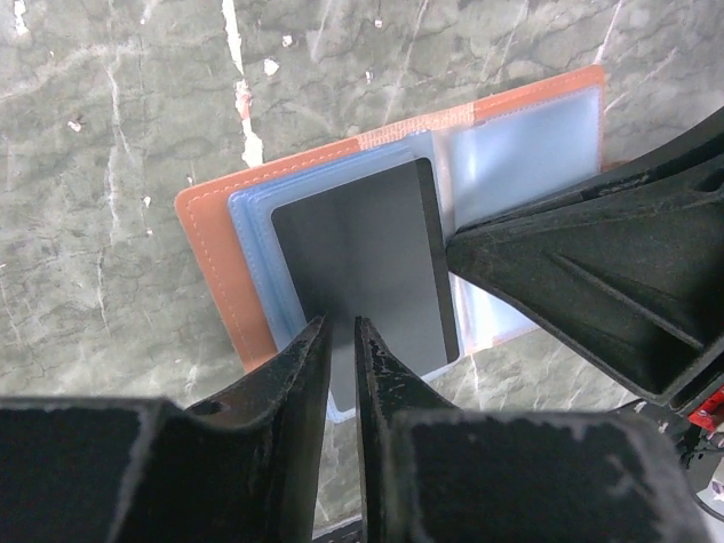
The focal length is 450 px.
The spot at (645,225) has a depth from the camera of 11.9 centimetres.
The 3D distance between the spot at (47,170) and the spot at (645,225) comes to 16.0 centimetres.
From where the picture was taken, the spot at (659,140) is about 19.8 centimetres away.
